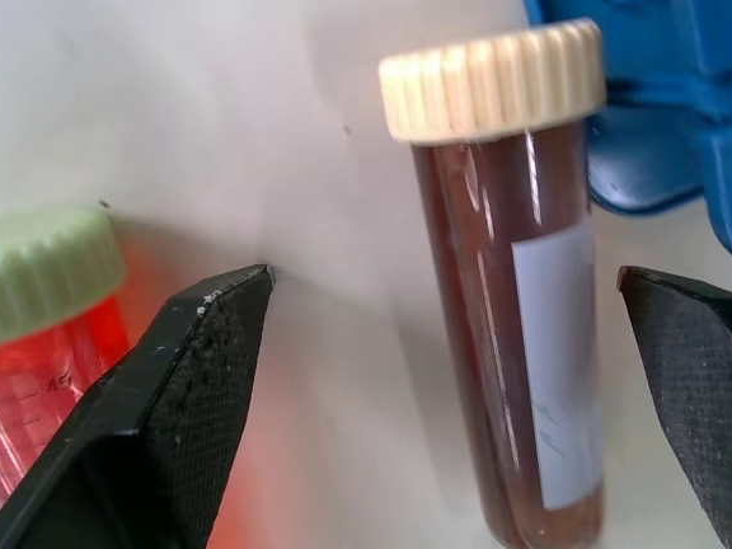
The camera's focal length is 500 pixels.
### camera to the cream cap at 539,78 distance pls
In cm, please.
7 centimetres

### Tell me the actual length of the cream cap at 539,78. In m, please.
0.03 metres

